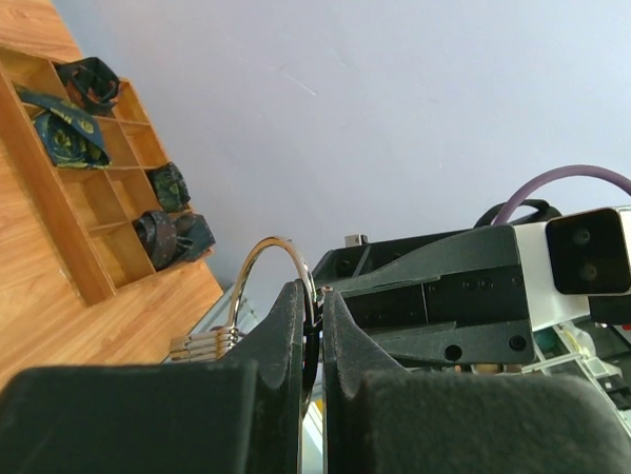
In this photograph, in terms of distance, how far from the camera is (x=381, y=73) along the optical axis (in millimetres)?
708

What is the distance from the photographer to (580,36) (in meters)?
0.642

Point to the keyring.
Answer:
(270, 241)

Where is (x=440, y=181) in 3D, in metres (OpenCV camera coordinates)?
(0.227, -0.100, 0.746)

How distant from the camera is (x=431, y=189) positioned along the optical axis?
753 mm

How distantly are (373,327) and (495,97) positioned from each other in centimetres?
60.5

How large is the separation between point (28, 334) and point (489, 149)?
72.2 centimetres

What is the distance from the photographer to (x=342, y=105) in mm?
735

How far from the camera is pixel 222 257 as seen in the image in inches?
34.16

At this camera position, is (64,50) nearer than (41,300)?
No

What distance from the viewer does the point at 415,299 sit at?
22.3cm

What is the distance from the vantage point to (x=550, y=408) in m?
0.031

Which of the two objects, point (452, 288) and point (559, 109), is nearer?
point (452, 288)

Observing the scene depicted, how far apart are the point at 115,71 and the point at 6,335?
55.4cm

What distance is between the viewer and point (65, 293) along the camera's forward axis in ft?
1.655

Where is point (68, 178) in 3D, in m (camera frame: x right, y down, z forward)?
(-0.337, -0.080, 0.559)

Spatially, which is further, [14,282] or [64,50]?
[64,50]

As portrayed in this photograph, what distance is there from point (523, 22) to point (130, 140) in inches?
26.87
